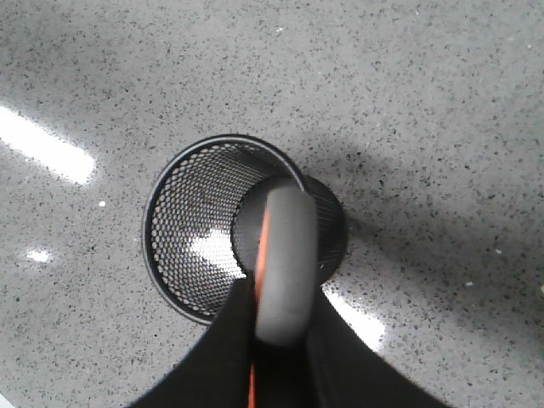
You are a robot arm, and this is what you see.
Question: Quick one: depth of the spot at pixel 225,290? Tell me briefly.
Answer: The spot at pixel 225,290 sits 9.3 in from the camera.

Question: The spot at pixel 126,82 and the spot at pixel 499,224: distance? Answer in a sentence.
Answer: The distance of the spot at pixel 126,82 from the spot at pixel 499,224 is about 11.4 in.

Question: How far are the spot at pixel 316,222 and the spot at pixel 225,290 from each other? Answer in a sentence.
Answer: In the real scene, the spot at pixel 316,222 and the spot at pixel 225,290 are separated by 6.4 in, point to point.

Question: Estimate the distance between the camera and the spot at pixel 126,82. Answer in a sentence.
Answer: Looking through the camera, the spot at pixel 126,82 is about 13.5 in away.

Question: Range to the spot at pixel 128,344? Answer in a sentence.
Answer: The distance from the camera to the spot at pixel 128,344 is 12.3 in.

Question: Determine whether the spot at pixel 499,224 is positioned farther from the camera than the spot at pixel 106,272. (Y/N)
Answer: N

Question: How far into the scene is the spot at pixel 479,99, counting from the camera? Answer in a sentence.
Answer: From the lens, the spot at pixel 479,99 is about 9.9 in away.

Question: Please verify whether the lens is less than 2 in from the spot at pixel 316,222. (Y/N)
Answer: N

